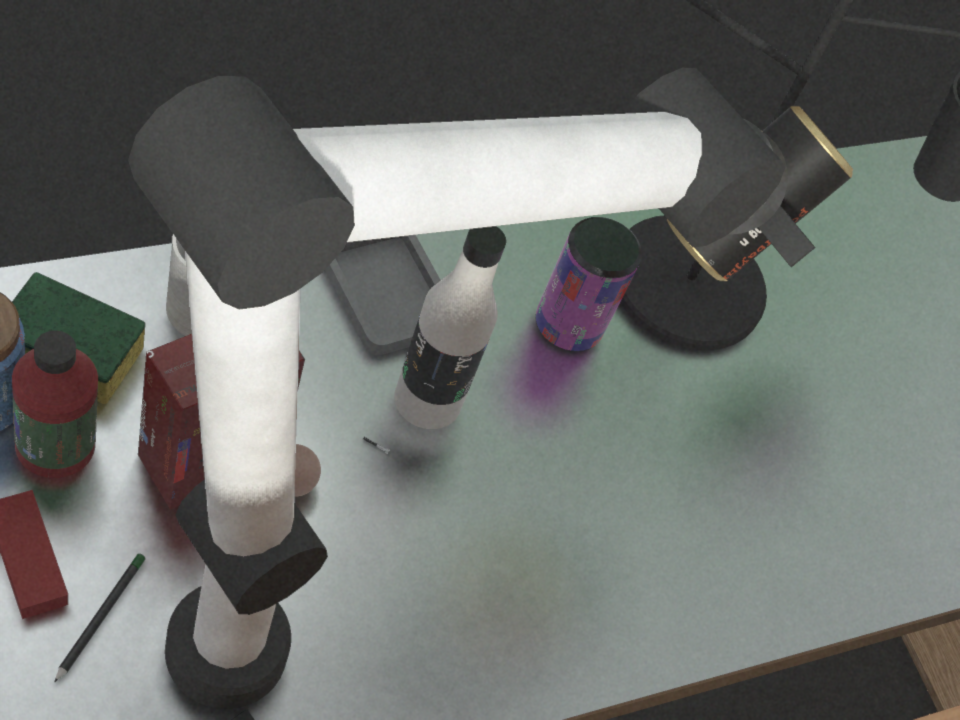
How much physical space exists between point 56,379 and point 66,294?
16.0 cm

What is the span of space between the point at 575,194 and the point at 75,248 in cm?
168.8

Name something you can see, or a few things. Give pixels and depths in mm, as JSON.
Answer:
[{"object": "block", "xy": [30, 556], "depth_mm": 1173}, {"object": "can", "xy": [588, 283], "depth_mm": 1331}]

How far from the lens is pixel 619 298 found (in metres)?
1.363

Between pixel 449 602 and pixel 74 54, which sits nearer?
pixel 449 602

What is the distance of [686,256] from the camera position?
4.901ft

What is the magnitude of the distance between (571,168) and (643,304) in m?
0.666

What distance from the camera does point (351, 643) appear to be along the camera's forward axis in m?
1.212

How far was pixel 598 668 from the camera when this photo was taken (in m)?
1.247

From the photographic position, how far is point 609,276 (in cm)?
132.1

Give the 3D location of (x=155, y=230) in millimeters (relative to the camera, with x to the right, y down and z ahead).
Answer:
(-503, -201, 2402)

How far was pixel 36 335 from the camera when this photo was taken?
49.50 inches

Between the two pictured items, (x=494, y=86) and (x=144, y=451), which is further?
(x=494, y=86)

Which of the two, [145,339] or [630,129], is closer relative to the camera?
[630,129]

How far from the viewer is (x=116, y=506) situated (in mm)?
1232

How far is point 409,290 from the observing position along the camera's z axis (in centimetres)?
141.1

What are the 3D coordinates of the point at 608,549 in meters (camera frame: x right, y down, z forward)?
(0.109, 0.160, 1.311)

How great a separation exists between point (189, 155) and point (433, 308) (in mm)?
571
